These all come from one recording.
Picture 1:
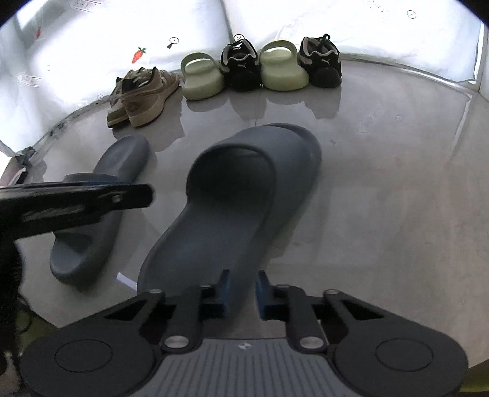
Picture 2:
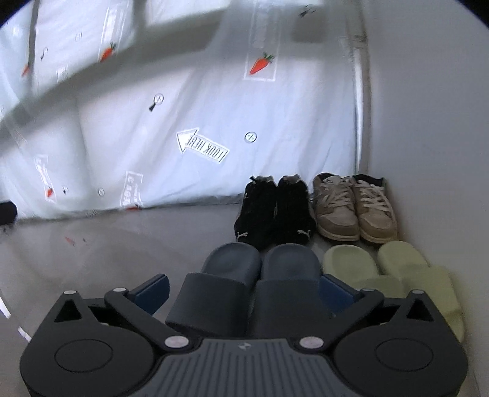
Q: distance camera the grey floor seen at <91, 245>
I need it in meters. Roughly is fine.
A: around 0.53 meters
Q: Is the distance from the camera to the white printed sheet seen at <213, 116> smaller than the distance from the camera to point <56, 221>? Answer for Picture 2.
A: yes
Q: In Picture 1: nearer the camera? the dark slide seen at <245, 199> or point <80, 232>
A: the dark slide seen at <245, 199>
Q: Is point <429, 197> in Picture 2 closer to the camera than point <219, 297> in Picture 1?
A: no
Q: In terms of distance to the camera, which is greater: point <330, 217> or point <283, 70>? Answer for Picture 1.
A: point <283, 70>
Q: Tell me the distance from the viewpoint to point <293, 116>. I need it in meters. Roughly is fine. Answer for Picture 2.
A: around 0.56 meters
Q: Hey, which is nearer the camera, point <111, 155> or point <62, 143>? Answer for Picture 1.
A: point <111, 155>
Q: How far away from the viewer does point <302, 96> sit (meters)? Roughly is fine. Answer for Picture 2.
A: around 0.53 meters
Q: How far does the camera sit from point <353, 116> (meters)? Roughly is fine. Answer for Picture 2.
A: around 0.54 meters
